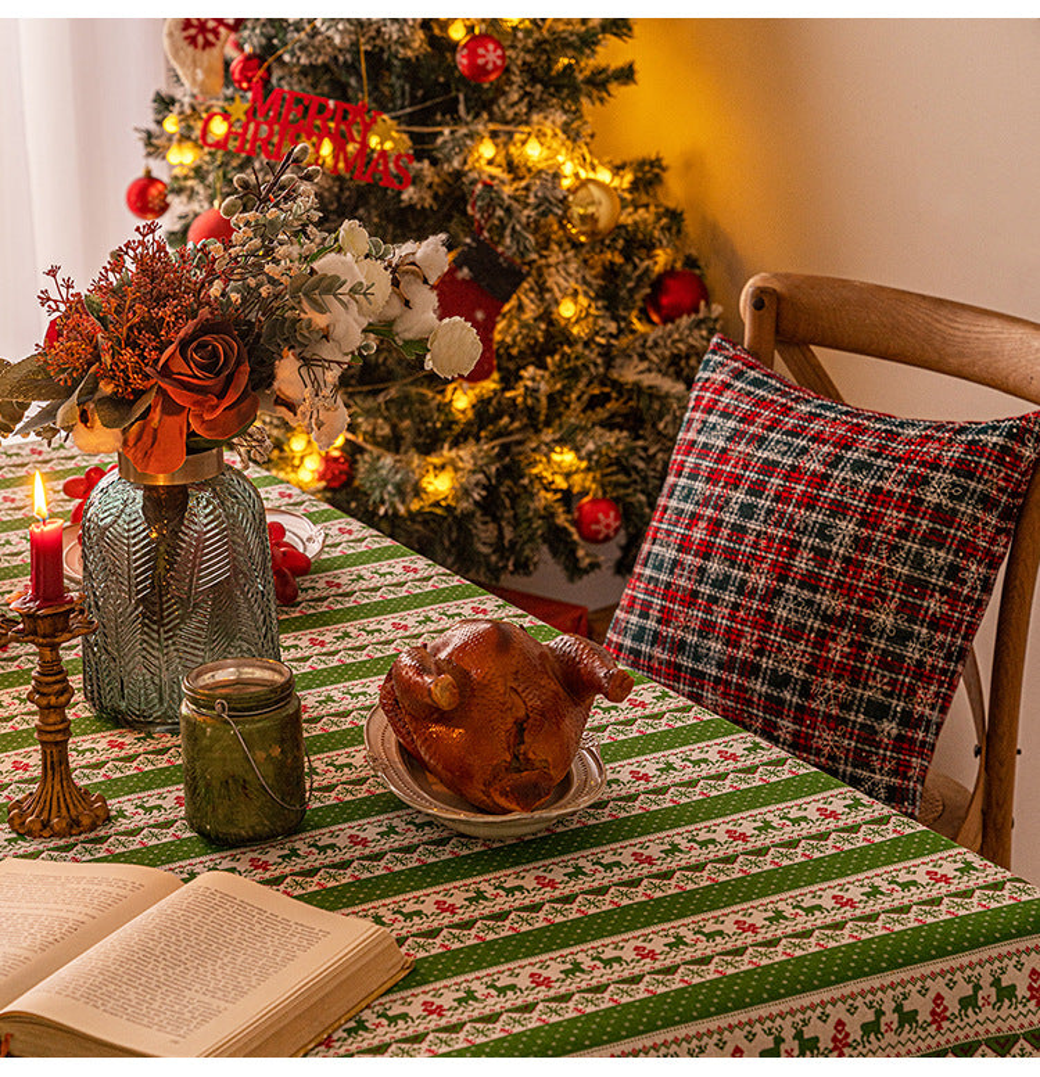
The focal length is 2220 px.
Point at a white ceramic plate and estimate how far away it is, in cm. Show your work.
Location: (283, 517)
Edges: (61, 553), (322, 531)
Size in pixels = sqrt((322 - 61)^2 + (553 - 531)^2) = 262 px
Real size: about 22.8 cm
Depth = focal length * real size / size in pixels = 2220 * 22.8 / 262 = 193.2 cm
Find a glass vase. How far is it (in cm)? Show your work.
Location: (172, 584)
Edges: (133, 725), (208, 451)
Size in pixels = sqrt((208 - 133)^2 + (725 - 451)^2) = 284 px
Real size: about 19.9 cm
Depth = focal length * real size / size in pixels = 2220 * 19.9 / 284 = 155.6 cm
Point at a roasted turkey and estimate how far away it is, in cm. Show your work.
Location: (497, 708)
Edges: (388, 720), (630, 689)
Size in pixels = sqrt((630 - 388)^2 + (720 - 689)^2) = 244 px
Real size: about 15.6 cm
Depth = focal length * real size / size in pixels = 2220 * 15.6 / 244 = 141.9 cm
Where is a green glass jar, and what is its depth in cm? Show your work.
Location: (243, 751)
Edges: (237, 659), (247, 843)
Size in pixels = sqrt((247 - 237)^2 + (843 - 659)^2) = 184 px
Real size: about 11.8 cm
Depth = focal length * real size / size in pixels = 2220 * 11.8 / 184 = 142.4 cm
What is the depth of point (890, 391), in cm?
270.1
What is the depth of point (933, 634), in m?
1.794
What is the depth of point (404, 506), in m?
2.848
